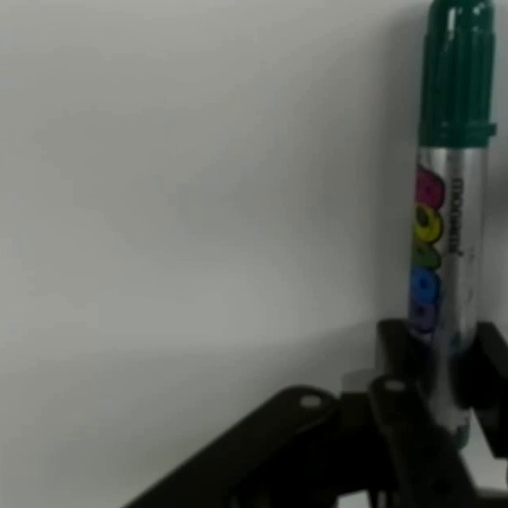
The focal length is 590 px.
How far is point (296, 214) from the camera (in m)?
0.160
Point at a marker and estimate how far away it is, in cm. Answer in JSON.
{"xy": [452, 234], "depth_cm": 14.3}
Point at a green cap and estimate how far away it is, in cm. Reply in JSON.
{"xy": [457, 77], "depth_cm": 13.2}
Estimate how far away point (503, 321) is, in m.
0.171
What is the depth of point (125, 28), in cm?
14.3
